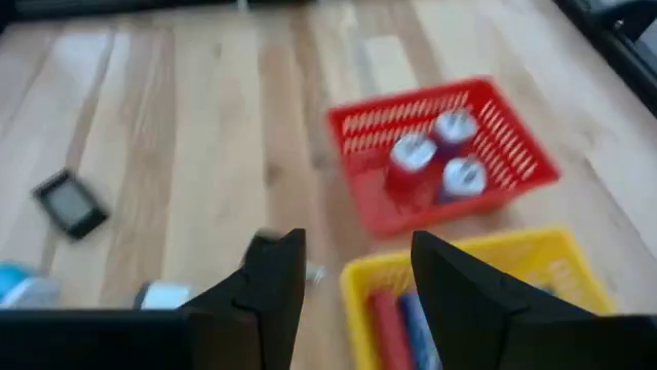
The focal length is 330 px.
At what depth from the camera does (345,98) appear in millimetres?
360

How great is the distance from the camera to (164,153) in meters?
0.33

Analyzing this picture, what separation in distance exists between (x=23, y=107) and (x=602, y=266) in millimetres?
576

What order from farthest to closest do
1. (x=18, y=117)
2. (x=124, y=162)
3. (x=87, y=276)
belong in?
(x=18, y=117), (x=124, y=162), (x=87, y=276)

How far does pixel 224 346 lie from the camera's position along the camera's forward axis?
45 mm

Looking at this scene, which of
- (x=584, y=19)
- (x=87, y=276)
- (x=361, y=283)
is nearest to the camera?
(x=361, y=283)

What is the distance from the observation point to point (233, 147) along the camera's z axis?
32.8 centimetres

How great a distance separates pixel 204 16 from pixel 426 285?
470 millimetres

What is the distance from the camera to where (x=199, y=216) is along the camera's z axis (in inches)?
11.43

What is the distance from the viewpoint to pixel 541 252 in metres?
0.23

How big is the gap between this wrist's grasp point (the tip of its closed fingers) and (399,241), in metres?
0.18

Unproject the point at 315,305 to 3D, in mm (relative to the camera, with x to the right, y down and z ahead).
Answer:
(-10, 89, 252)

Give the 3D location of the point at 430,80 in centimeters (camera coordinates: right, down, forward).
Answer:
(11.4, -11.9, 37.3)

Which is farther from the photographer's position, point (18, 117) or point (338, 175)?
point (18, 117)

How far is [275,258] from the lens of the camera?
83mm

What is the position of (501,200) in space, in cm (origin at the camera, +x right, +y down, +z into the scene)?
(13.5, 1.1, 26.0)

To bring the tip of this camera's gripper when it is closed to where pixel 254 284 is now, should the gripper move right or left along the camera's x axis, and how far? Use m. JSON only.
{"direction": "left", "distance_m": 0.026}

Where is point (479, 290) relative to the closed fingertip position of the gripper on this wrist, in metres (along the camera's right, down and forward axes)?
(0.020, 0.002, -0.042)

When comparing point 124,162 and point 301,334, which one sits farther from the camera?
point 124,162

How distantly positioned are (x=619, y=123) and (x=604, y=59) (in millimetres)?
102

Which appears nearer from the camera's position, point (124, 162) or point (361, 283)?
point (361, 283)

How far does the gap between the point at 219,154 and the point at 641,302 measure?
1.210 feet

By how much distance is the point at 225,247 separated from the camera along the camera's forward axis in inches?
10.86

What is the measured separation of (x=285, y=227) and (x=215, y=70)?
0.719 ft

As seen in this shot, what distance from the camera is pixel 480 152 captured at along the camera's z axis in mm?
305

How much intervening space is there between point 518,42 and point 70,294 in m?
0.53

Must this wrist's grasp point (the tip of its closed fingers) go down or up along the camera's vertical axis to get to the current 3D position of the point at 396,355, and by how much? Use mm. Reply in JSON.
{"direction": "down", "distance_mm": 83}
